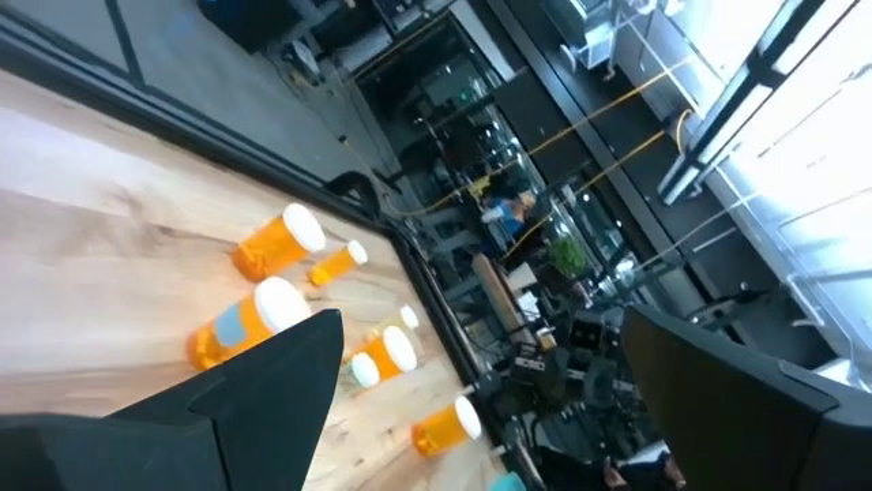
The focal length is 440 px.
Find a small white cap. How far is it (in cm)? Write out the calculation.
Location: (398, 345)
Opposite edges: (388, 326), (410, 370)
Apparent size = √((410 - 388)² + (370 - 326)²) = 49 px
Actual size ≈ 4.5 cm
Depth = focal length × actual size / apparent size = 440 × 4.5 / 49 = 40.4 cm
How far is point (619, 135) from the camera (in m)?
3.980
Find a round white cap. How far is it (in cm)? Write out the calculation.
Location: (301, 222)
Opposite edges: (288, 206), (322, 249)
Apparent size = √((322 - 288)² + (249 - 206)²) = 55 px
Actual size ≈ 4.5 cm
Depth = focal length × actual size / apparent size = 440 × 4.5 / 55 = 36.0 cm
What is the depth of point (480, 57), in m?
4.232
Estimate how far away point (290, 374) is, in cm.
7.9
